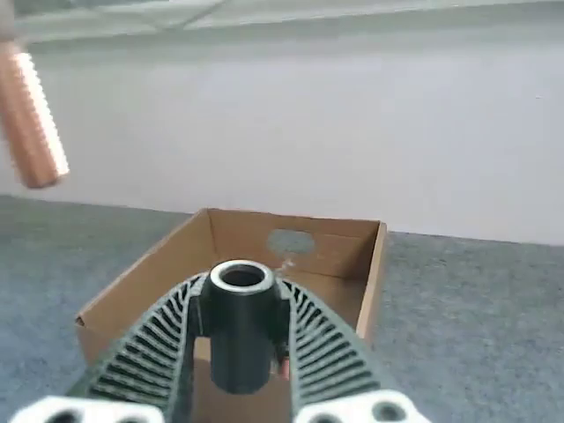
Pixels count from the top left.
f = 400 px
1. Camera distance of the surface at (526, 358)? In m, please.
0.300
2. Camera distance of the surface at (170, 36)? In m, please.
0.466
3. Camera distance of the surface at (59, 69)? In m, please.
0.549
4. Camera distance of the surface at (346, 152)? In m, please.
0.452
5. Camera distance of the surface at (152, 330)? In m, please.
0.093
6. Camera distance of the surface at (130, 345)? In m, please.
0.087
